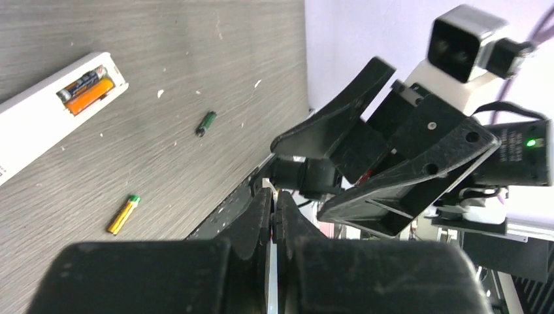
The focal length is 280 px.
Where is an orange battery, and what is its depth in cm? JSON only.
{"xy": [78, 104], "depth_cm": 21.9}
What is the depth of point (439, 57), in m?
0.223
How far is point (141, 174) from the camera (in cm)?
30.5
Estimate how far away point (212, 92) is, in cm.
40.3
